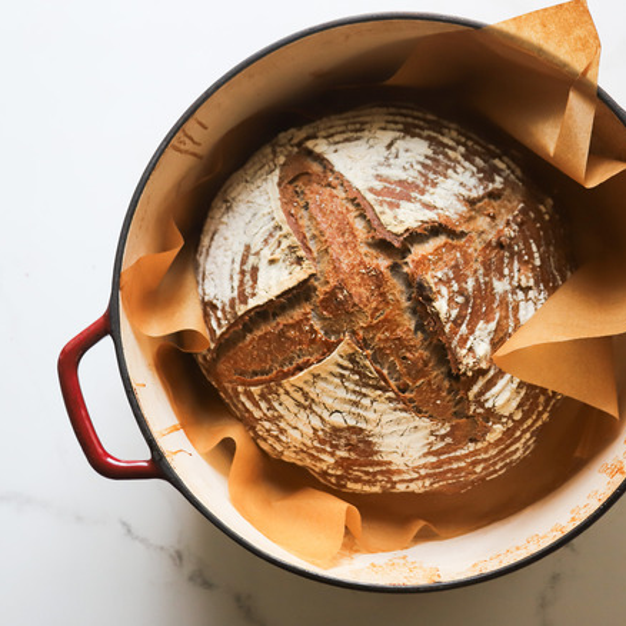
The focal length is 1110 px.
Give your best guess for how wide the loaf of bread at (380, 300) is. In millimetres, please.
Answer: Looks like 190 millimetres.
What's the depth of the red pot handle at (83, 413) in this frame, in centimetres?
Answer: Around 51.9 centimetres.
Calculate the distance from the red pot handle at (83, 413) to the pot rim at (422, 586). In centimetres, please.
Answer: Close to 17.7 centimetres.
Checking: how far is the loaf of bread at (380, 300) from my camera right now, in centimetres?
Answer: Approximately 53.8 centimetres.
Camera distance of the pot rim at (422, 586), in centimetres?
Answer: About 51.4 centimetres from the camera.
